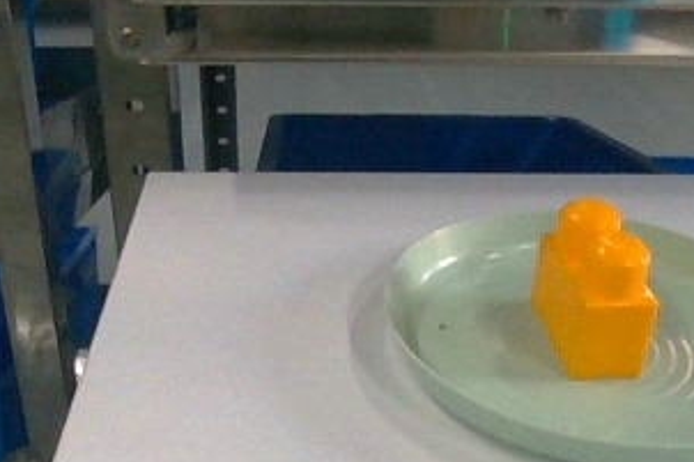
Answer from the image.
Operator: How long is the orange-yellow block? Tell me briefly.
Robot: The physical length of the orange-yellow block comes to roughly 0.074 metres.
